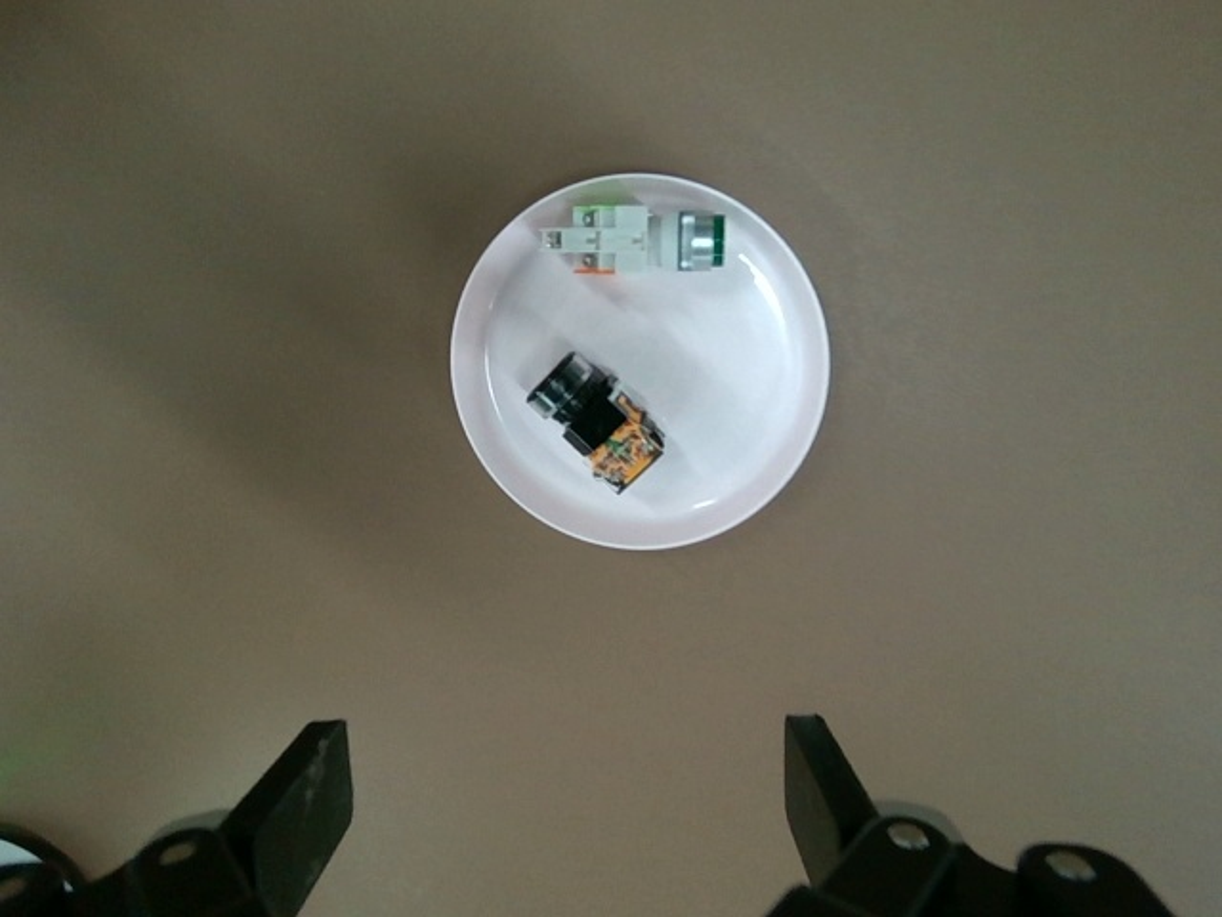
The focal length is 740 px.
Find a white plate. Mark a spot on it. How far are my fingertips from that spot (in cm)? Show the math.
Where the fingertips would meet: pixel (566, 730), depth ≈ 16.4 cm
White plate: pixel (718, 352), depth ≈ 36.3 cm
Ahead = object depth - fingertip depth = 36.3 - 16.4 = 19.9 cm
Right of the fingertips ≈ 6.1 cm
Down from the fingertips ≈ -11.3 cm
Straight-line distance = sqrt(ahead^2 + right^2 + down^2) = sqrt(19.9^2 + 6.1^2 + (-11.3)^2) = 23.7 cm
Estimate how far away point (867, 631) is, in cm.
40.4
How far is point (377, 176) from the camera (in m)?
0.363
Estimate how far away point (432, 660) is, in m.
0.444
